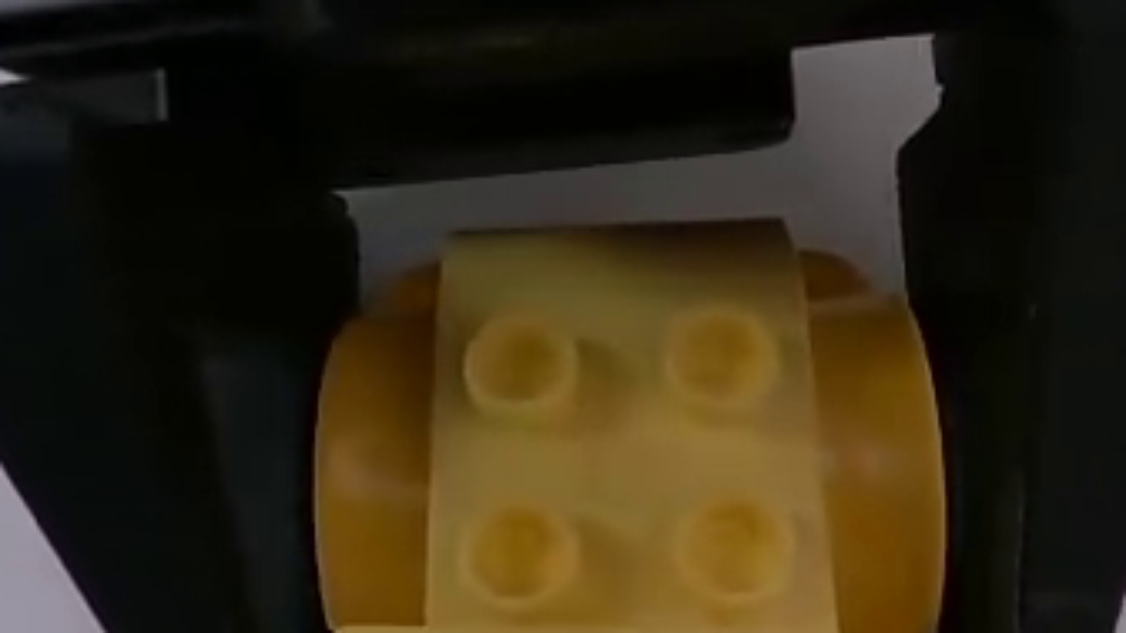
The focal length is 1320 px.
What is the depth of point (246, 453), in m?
0.10
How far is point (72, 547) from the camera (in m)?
0.10
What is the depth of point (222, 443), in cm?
10.0
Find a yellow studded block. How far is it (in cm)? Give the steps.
Pixel: (621, 370)
Opposite edges: (433, 442), (819, 442)
Apparent size = 819 - 433 = 386 px
Actual size ≈ 3.0 cm
Distance = focal length × actual size / apparent size = 1320 × 3.0 / 386 = 10.3 cm
